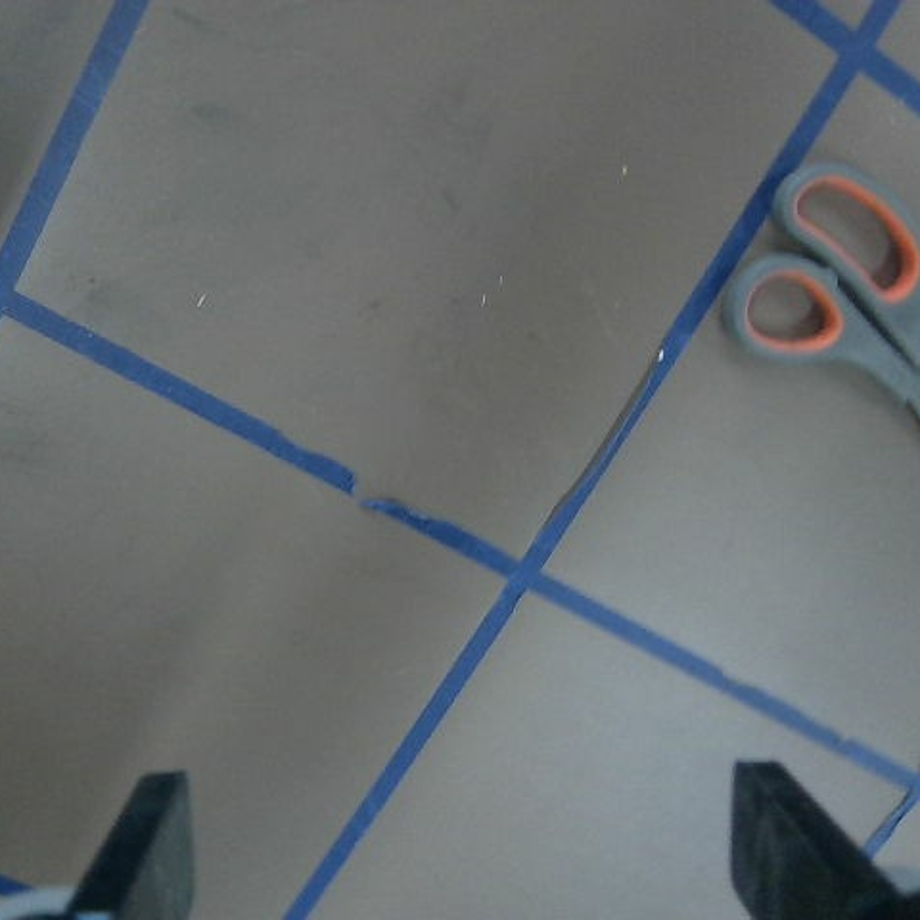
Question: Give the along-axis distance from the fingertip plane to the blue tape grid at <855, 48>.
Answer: 19.7 cm

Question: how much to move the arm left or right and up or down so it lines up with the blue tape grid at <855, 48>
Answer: Right 16.3 cm and up 19.5 cm

